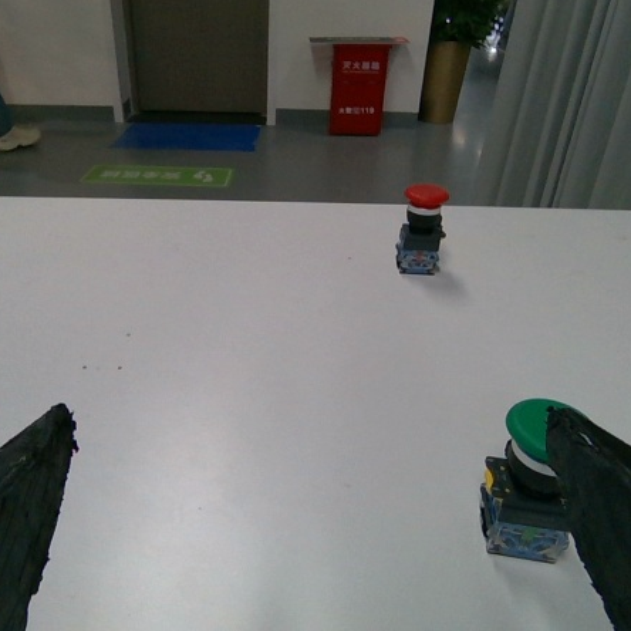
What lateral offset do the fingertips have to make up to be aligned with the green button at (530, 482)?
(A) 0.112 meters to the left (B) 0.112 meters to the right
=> B
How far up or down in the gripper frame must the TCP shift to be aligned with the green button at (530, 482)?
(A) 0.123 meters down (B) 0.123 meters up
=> A
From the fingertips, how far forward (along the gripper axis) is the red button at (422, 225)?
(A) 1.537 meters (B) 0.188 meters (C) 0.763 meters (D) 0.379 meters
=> D
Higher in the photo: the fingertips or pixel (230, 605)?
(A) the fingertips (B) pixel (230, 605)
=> A
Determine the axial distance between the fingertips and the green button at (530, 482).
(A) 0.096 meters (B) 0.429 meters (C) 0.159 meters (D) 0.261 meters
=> A
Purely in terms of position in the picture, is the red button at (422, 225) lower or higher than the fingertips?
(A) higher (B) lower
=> A
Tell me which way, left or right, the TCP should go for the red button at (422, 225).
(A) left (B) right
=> B
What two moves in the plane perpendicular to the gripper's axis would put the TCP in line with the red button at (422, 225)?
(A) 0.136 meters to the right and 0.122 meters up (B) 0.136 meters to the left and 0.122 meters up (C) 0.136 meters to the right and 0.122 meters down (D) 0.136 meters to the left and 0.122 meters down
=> C
